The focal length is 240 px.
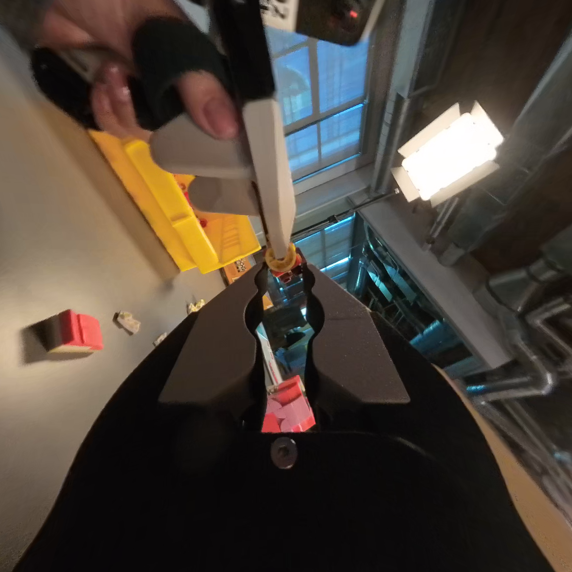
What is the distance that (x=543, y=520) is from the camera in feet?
1.282

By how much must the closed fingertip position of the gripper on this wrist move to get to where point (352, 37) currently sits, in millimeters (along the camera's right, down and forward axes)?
(43, -147, 2)

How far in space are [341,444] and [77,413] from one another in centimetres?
12.1

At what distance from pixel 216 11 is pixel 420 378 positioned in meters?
0.154

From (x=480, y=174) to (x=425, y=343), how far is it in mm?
4212

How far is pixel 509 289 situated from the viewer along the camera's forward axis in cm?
236.1

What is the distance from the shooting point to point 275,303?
16.293ft

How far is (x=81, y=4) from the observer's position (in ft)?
0.323

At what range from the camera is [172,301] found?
240 millimetres

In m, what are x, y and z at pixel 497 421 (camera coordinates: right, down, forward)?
(2.564, 1.645, 2.915)

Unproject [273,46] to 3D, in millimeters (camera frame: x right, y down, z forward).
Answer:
(-127, -2343, 2346)

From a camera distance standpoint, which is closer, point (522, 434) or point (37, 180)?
point (37, 180)

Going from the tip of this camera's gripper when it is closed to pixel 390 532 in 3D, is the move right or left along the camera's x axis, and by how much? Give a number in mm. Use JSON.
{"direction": "right", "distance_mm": 18}

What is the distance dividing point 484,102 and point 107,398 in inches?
137.89

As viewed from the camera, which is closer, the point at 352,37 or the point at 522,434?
the point at 352,37

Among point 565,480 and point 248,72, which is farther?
point 565,480

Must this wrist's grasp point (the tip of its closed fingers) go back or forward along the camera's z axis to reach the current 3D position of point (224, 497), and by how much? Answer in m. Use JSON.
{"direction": "back", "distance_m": 0.109}

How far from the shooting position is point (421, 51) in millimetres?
1996

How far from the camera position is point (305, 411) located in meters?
0.176

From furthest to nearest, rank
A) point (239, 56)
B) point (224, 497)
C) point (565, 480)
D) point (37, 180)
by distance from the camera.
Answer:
point (565, 480)
point (37, 180)
point (239, 56)
point (224, 497)

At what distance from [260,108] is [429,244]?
136.62 inches

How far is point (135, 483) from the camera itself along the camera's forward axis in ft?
0.151

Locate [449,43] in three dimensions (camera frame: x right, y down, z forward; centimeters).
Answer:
(138.1, -205.1, 202.8)

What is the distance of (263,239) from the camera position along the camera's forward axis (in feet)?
12.697

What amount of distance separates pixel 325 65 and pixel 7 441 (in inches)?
142.25

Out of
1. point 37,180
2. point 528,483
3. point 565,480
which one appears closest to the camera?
point 37,180

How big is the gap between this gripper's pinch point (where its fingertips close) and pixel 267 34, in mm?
3136
